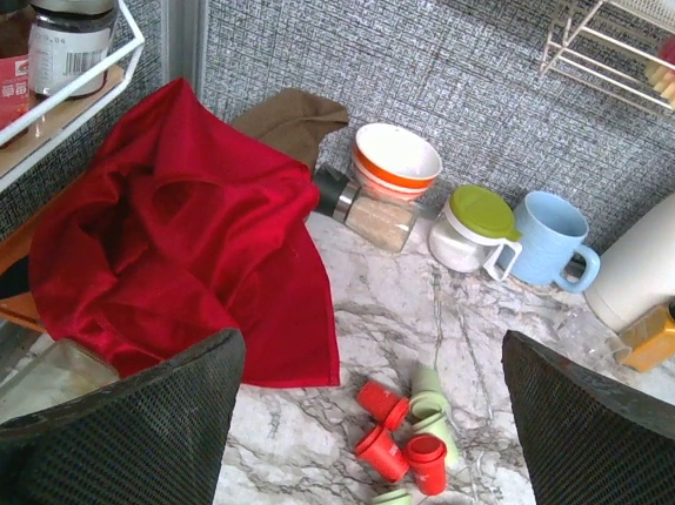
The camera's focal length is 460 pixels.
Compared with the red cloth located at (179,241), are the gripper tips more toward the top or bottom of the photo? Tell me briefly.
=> The gripper tips are closer to the bottom edge than the red cloth located at (179,241).
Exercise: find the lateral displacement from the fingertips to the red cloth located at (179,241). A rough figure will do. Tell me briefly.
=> About 16 cm left.
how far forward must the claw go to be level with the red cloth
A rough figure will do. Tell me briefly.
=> About 20 cm, forward only.
